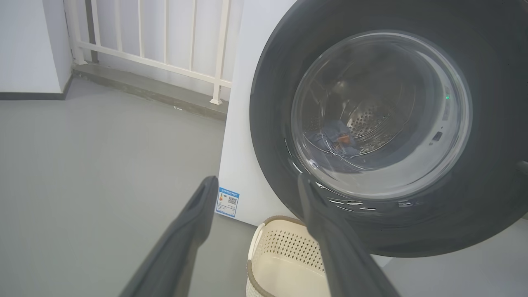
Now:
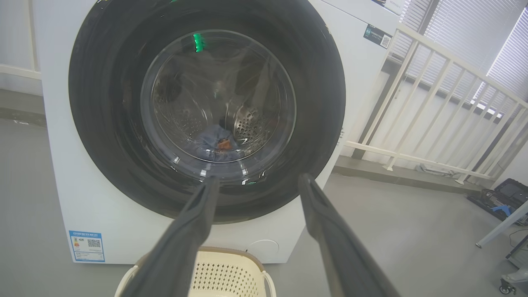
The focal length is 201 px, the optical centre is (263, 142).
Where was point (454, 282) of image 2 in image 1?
out of view
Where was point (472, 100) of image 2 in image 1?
out of view
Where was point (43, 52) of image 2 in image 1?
[236, 60]
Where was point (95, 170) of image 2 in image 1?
[248, 146]
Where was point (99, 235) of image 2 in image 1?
[237, 195]
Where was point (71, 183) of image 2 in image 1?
[231, 153]
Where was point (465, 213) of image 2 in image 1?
out of view
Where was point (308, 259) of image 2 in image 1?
[406, 271]
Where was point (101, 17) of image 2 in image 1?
[282, 36]
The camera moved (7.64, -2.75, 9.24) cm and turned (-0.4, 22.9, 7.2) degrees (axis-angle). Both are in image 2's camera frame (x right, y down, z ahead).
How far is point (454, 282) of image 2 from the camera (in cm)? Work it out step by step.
Same point in image 1: out of view, so can't triangulate
Depth: about 71.1 cm
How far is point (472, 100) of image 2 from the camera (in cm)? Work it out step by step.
Same point in image 1: out of view, so can't triangulate
Depth: about 113.5 cm
